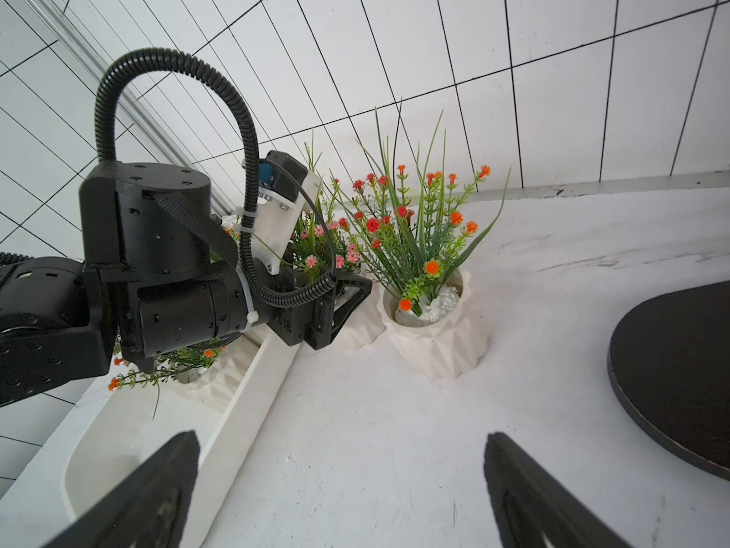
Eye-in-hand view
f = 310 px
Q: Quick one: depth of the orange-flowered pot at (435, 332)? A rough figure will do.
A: 0.25 m
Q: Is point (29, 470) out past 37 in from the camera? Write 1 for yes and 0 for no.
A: 0
